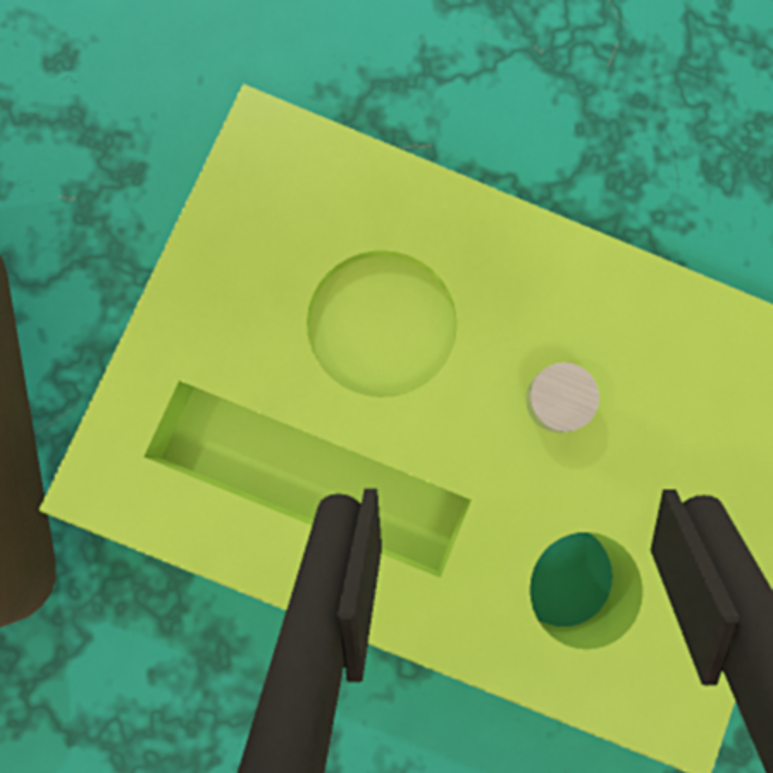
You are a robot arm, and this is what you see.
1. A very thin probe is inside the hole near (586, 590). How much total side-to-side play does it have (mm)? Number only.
30
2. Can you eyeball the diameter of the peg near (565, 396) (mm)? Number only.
18
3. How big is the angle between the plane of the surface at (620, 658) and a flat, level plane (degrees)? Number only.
0
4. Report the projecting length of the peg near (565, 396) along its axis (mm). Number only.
7
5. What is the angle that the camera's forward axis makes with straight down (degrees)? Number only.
8
